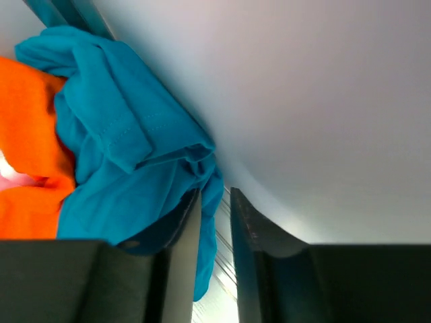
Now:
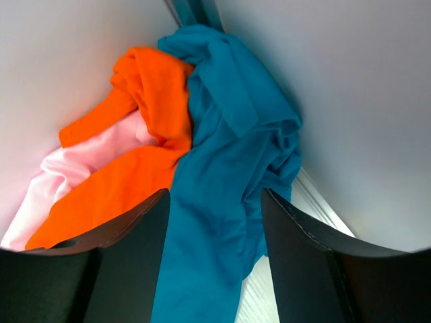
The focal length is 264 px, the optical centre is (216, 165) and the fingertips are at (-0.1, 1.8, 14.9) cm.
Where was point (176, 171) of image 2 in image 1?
[60, 217]
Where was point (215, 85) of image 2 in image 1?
[83, 106]
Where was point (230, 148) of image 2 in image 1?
[125, 183]
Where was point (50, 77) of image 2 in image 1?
out of view
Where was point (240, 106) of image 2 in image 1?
[122, 134]
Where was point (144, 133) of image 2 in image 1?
[11, 170]
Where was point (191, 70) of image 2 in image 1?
[59, 85]
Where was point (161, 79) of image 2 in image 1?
[12, 99]
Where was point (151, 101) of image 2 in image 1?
[2, 129]
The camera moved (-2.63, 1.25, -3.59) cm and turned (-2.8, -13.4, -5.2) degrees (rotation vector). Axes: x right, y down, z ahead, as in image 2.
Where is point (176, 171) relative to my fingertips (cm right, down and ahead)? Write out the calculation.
In image 1: (60, 217)
Lens distortion: small
With the camera's turn undone = (60, 217) rotated by (2.8, 13.4, 5.2) degrees = (132, 189)
Shift in x = 132 - 176 = -44 px
Pixels from centre = 132 - 216 = -84 px
Depth = (focal length * move right - pixels from centre * move ahead) / shift = (264 * (-2.63) - (-84) * (-3.59)) / (-44) = (-694.32 - 301.56) / (-44) = -995.88 / (-44) = 22.6 cm
Right of the camera = (x - centre x) * depth / focal length = (176 - 216) * 22.6 / 264 = -3.4 cm
Down from the camera = (y - centre y) * depth / focal length = (171 - 165) * 22.6 / 264 = 0.5 cm
From the fingertips = (right, down, depth) - fingertips = (-3.4, 0.5, 22.6) - (-0.1, 1.8, 14.9) = (-3.3, -1.3, 7.7) cm
Between the fingers? no
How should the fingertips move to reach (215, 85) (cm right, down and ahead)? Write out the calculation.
In image 1: (83, 106)
Lens distortion: small
With the camera's turn undone = (83, 106) rotated by (2.8, 13.4, 5.2) degrees = (158, 89)
Shift in x = 158 - 215 = -57 px
Pixels from centre = 158 - 216 = -58 px
Depth = (focal length * move right - pixels from centre * move ahead) / shift = (264 * (-2.63) - (-58) * (-3.59)) / (-57) = (-694.32 - 208.22) / (-57) = -902.54 / (-57) = 15.8 cm
Right of the camera = (x - centre x) * depth / focal length = (215 - 216) * 15.8 / 264 = -0.1 cm
Down from the camera = (y - centre y) * depth / focal length = (85 - 165) * 15.8 / 264 = -4.8 cm
From the fingertips = (right, down, depth) - fingertips = (-0.1, -4.8, 15.8) - (-0.1, 1.8, 14.9) = (0.0, -6.6, 0.9) cm
Between the fingers? no
